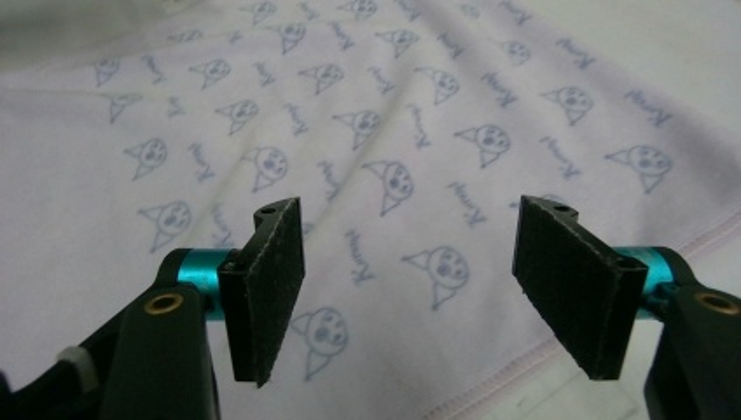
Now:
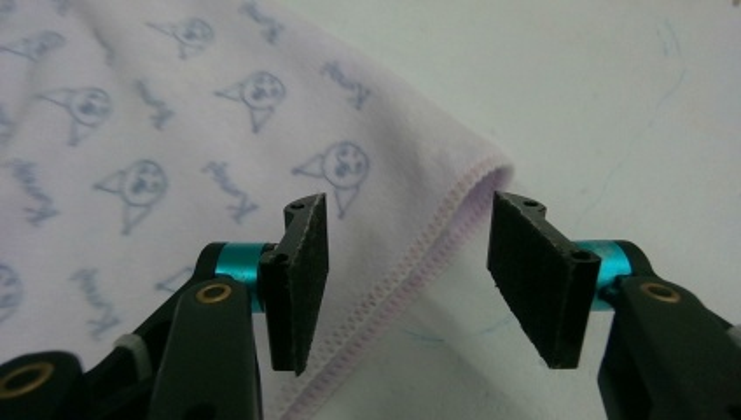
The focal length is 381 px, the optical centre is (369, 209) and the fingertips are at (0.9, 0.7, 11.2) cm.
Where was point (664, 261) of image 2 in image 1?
out of view
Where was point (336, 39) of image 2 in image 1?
[638, 76]
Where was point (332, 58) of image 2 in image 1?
[636, 88]
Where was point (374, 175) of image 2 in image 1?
[678, 170]
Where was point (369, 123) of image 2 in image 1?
[670, 136]
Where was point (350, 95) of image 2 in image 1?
[650, 115]
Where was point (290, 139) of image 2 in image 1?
[600, 134]
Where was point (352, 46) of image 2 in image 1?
[656, 83]
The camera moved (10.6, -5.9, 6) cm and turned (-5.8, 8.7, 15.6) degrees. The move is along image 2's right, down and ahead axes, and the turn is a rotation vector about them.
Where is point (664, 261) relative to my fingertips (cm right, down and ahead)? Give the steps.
Same point in image 1: out of view, so can't triangulate
Depth by eye ≈ 12.6 cm
Right of the camera = (x - centre x) × depth / focal length = (664 - 369) × 12.6 / 381 = 9.8 cm
Down from the camera = (y - centre y) × depth / focal length = (261 - 209) × 12.6 / 381 = 1.7 cm
From the fingertips = (right, down, depth) - fingertips = (9.8, 1.7, 12.6) - (0.9, 0.7, 11.2) = (8.9, 1.0, 1.4) cm
Is that point where the fingertips would close? no
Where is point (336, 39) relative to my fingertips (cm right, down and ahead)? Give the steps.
Same point in image 1: (638, 76)
Lens distortion: small
Without the rotation = (638, 76) rotated by (5.8, -8.7, -15.6) degrees = (523, -14)
Parallax in x = 523 - 336 = 187 px
Pixels from centre = 523 - 369 = 154 px
Depth = (focal length × move right - pixels from centre × move ahead) / parallax = (381 × 10.6 - 154 × 6) / 187 = (4038.6 - 924) / 187 = 3114.6 / 187 = 16.7 cm
Right of the camera = (x - centre x) × depth / focal length = (336 - 369) × 16.7 / 381 = -1.4 cm
Down from the camera = (y - centre y) × depth / focal length = (39 - 209) × 16.7 / 381 = -7.5 cm
From the fingertips = (right, down, depth) - fingertips = (-1.4, -7.5, 16.7) - (0.9, 0.7, 11.2) = (-2.3, -8.2, 5.5) cm
Is that point where the fingertips would close? no
